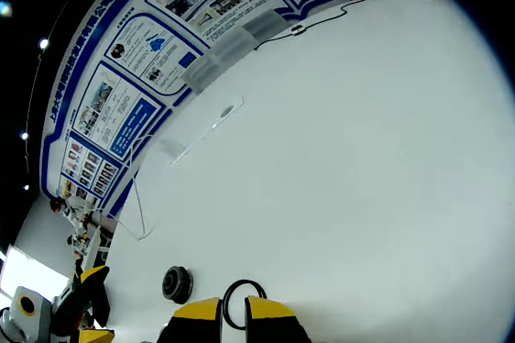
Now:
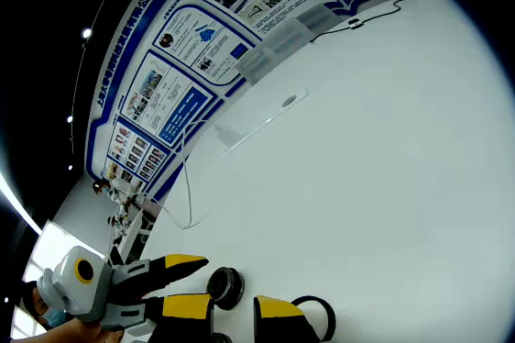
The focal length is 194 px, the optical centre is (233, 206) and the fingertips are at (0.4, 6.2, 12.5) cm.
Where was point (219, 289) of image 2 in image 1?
[171, 285]
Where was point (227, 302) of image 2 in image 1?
[181, 296]
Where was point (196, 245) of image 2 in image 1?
[153, 254]
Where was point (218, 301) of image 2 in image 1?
[172, 296]
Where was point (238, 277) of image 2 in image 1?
[187, 273]
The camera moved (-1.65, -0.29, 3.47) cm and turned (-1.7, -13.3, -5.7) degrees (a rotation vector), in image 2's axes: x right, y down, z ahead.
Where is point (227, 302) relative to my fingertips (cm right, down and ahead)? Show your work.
In image 1: (181, 296)
Lens distortion: noticeable, but triangulation still works here
With the camera's turn undone = (181, 296) rotated by (1.7, 13.3, 5.7) degrees = (220, 283)
Shift in y = 283 - 302 = -19 px
Pixels from centre = 283 - 206 = 77 px
Depth = (focal length × move down - pixels from centre × move ahead) / shift = (194 × (-0.29) - 77 × 3.47) / (-19) = (-56.26 - 267.19) / (-19) = -323.45 / (-19) = 17.0 cm
Right of the camera ≈ -0.6 cm
Down from the camera ≈ 9.1 cm
Offset = (right, down, depth) - fingertips = (-0.6, 9.1, 17.0) - (0.4, 6.2, 12.5) = (-1.0, 2.9, 4.5) cm
Would the fingertips close on that exact spot? no
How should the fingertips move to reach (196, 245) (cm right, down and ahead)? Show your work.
In image 1: (153, 254)
Lens distortion: small
With the camera's turn undone = (153, 254) rotated by (1.7, 13.3, 5.7) degrees = (198, 240)
Shift in y = 240 - 245 = -5 px, too small to triangulate
Depth ≈ 33.4 cm
Right of the camera ≈ -6.5 cm
Down from the camera ≈ 6.8 cm
Offset = (right, down, depth) - fingertips = (-6.5, 6.8, 33.4) - (0.4, 6.2, 12.5) = (-6.9, 0.6, 20.9) cm
Would the fingertips close on that exact spot? no
